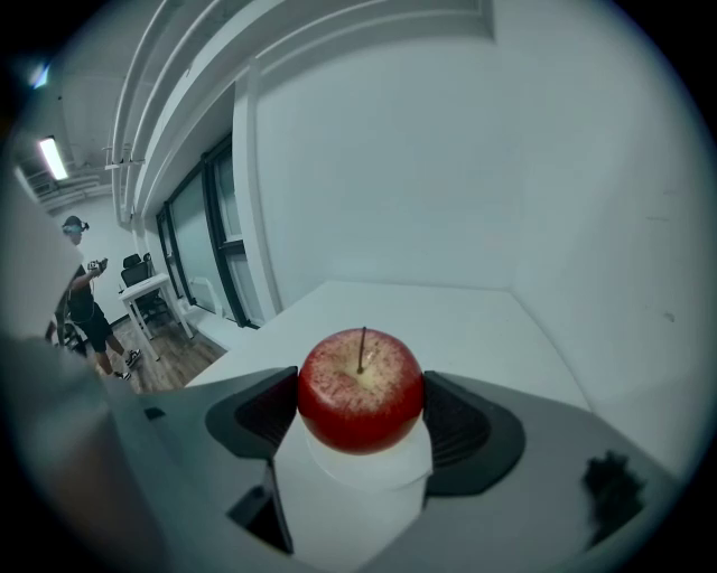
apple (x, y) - (361, 386)
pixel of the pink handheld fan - Not in this picture
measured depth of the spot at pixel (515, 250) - 38 centimeters
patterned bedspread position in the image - Not found
